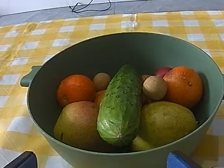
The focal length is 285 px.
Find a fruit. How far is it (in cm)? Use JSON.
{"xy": [77, 89], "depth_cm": 31.1}
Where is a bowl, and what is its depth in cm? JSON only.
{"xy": [206, 63], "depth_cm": 29.2}
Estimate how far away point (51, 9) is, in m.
1.791
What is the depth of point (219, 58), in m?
0.431
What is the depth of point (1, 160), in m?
0.307
